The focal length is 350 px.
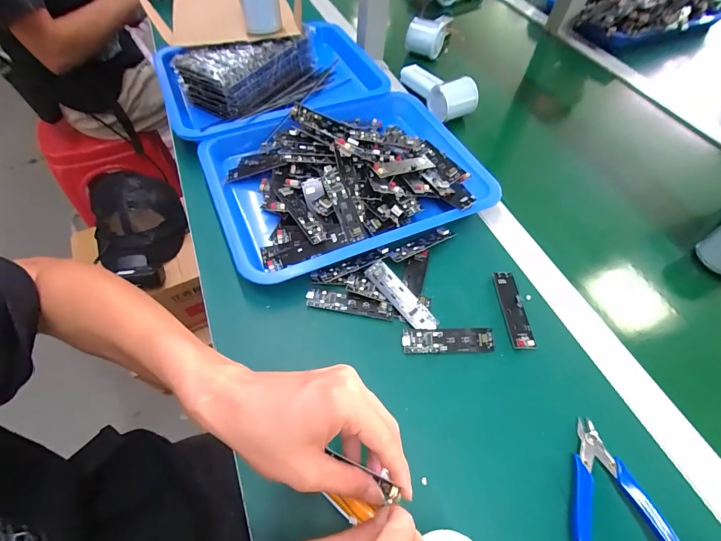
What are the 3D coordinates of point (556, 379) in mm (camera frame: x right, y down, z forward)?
(185, 104, 343)

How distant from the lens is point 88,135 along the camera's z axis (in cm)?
94.7

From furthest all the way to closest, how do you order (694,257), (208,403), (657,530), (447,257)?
(694,257) > (447,257) > (657,530) > (208,403)

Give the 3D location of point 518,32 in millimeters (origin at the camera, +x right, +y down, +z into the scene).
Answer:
(462, -699, 1057)

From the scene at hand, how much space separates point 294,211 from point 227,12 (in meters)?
0.580

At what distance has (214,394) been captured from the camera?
21.5 cm

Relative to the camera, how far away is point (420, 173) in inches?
18.21

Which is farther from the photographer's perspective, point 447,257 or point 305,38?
point 305,38

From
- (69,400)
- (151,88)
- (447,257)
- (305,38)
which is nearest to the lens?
(447,257)

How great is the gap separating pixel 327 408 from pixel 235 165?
382mm

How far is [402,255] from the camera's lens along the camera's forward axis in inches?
15.59

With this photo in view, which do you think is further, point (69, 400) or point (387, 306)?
point (69, 400)

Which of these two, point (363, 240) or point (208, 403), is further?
point (363, 240)

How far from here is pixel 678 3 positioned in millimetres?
709

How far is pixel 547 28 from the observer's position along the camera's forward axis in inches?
30.17

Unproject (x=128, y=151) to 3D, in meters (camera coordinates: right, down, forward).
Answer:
(-0.661, -0.337, 0.979)

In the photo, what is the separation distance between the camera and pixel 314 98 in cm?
56.6

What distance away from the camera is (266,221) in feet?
1.497

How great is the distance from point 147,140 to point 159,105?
0.509 ft

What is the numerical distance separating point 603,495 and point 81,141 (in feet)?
4.293

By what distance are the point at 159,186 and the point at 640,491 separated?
2.585 feet

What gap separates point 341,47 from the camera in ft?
2.157

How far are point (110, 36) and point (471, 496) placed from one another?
3.988ft
